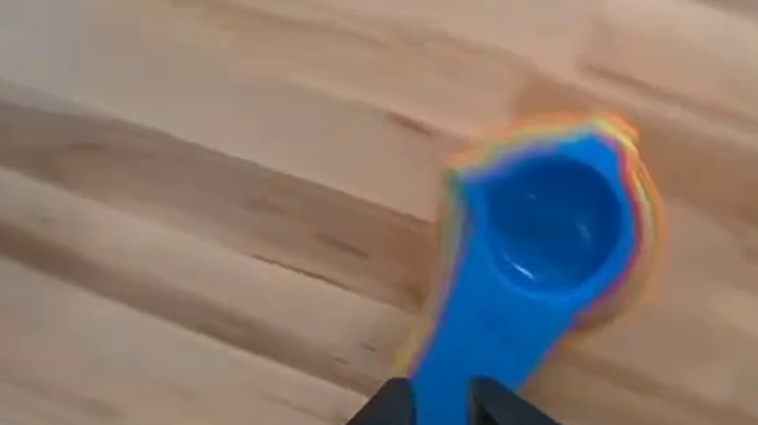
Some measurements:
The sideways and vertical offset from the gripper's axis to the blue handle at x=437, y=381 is 7 millimeters to the right and 48 millimeters down.
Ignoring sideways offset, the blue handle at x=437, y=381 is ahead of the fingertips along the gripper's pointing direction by 96 millimeters.
